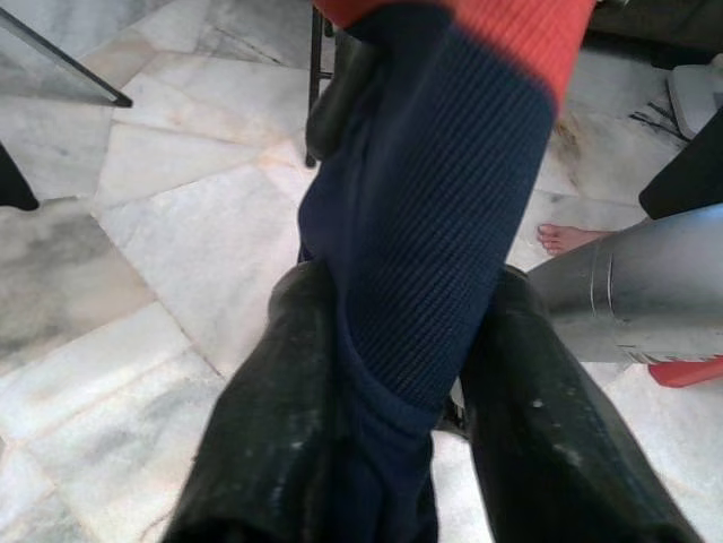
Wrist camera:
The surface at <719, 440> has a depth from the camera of 33.8 in.
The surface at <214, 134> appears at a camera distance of 39.5 in.
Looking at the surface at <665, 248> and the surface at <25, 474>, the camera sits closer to the surface at <665, 248>.
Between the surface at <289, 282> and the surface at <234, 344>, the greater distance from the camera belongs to the surface at <234, 344>.
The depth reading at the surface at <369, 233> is 2.5 in.
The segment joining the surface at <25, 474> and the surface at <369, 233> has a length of 34.4 in.
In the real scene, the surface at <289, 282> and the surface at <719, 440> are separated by 43.1 in, point to point.
